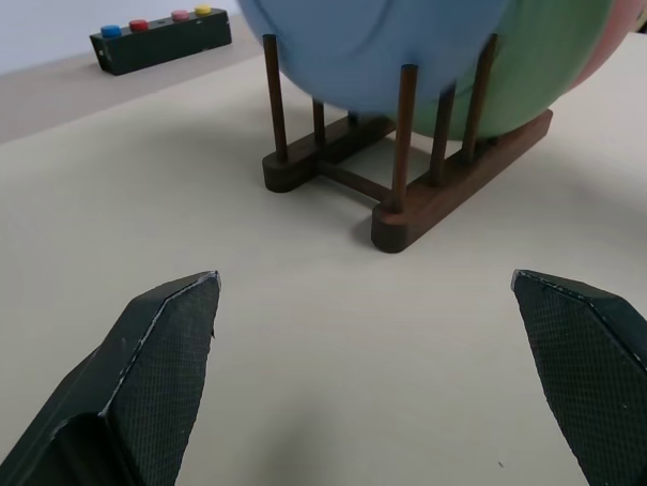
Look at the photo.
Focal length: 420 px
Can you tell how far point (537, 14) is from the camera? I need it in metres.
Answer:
0.217
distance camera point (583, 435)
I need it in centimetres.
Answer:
7.5
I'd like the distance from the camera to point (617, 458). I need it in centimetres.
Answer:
6.6
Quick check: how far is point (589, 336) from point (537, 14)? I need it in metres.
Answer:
0.207
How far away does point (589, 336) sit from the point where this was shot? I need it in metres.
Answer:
0.073
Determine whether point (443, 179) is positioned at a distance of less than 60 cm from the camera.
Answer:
Yes
